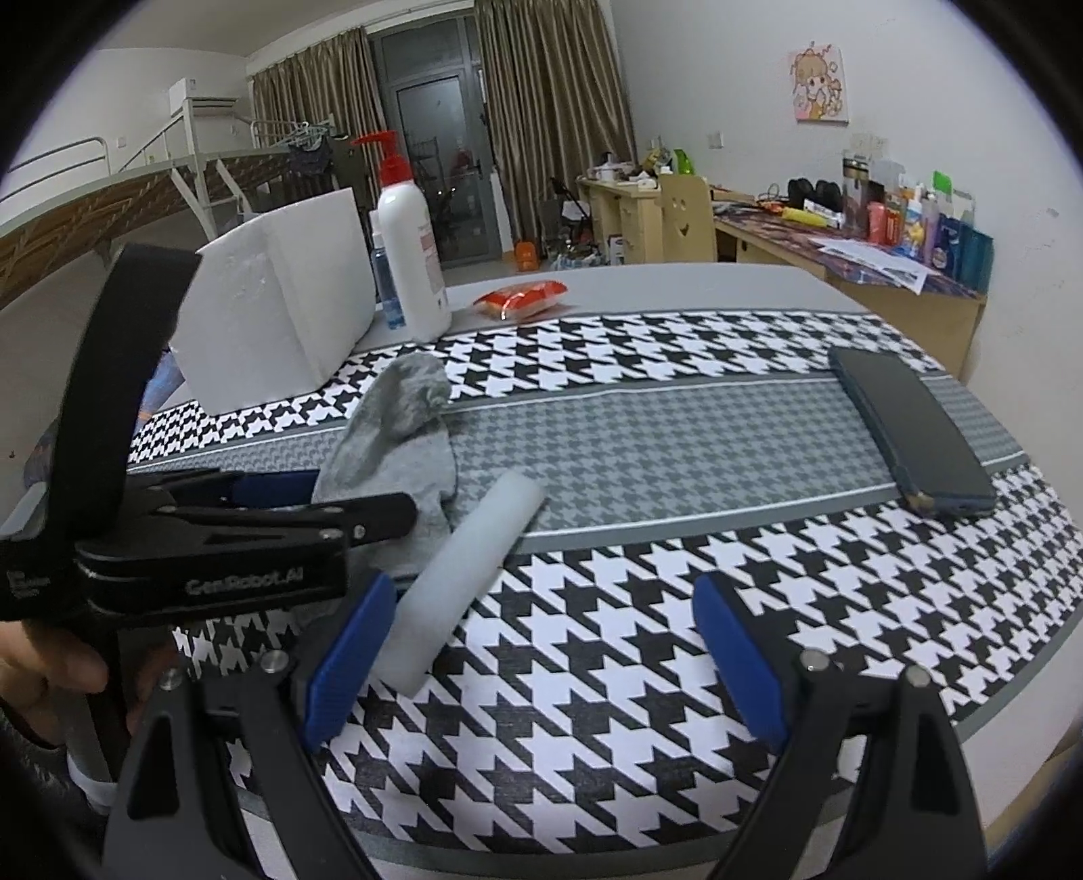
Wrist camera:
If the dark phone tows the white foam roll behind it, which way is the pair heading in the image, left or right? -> Right
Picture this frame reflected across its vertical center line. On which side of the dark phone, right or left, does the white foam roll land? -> Right
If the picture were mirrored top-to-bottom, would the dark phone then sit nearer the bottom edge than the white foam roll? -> Yes
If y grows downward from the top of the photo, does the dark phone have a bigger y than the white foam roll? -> No
